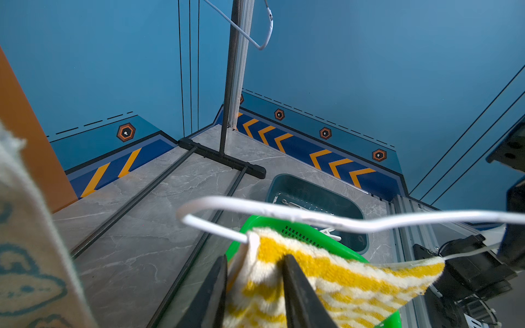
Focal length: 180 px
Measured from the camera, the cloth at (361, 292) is 4.3 in away.
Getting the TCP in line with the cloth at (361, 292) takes 2.5 in right and 1.1 in down.
